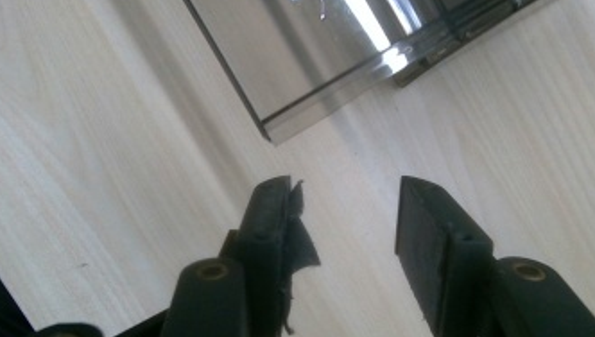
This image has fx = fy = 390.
Measured in 3D, the distance from the spot at pixel (146, 192) to the spot at pixel (452, 309) is 177 millimeters.
From the lens, the spot at pixel (101, 169) is about 208 millimeters away.
Relative to the camera, the spot at pixel (452, 309) sits at a depth of 73 millimeters.
The spot at pixel (40, 321) lies at roughly 205 millimeters from the camera.
The picture puts the spot at pixel (255, 74) at a depth of 215 millimeters.
The depth of the spot at pixel (146, 192) is 210 millimeters.
Looking through the camera, the spot at pixel (74, 169) is about 207 millimeters away.
The spot at pixel (13, 250) appears at a camera distance of 205 millimeters.
